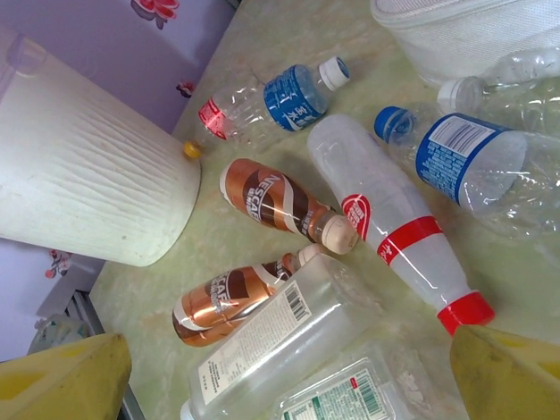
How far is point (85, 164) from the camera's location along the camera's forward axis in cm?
41.4

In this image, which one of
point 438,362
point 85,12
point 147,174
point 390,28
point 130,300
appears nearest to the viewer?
point 438,362

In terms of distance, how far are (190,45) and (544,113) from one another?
711 millimetres

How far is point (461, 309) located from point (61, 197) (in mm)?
434

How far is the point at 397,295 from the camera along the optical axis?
10.61 inches

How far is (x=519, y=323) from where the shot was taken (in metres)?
0.211

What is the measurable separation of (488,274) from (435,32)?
175mm

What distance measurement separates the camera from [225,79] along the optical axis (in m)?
0.633

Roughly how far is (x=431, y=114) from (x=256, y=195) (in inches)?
6.71

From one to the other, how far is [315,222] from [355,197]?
5.2 centimetres

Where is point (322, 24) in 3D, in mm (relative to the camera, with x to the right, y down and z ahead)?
(60, -260, 485)

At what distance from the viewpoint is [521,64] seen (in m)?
0.243

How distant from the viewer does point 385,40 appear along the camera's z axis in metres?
0.387

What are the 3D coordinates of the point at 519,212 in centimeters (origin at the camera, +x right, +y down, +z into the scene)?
(13.7, 0.1, 19.6)

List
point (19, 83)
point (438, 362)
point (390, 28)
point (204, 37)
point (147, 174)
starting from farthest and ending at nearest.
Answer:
point (204, 37) → point (147, 174) → point (19, 83) → point (390, 28) → point (438, 362)

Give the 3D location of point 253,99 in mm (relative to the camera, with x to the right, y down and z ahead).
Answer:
(-32, -130, 410)

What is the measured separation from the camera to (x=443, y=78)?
290mm

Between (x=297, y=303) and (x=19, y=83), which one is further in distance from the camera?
(x=19, y=83)

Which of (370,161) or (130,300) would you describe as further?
(130,300)

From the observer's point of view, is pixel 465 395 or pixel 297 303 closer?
pixel 465 395

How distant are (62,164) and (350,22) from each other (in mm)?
393

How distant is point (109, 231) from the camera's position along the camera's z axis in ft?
1.569

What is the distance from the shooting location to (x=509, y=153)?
199 millimetres
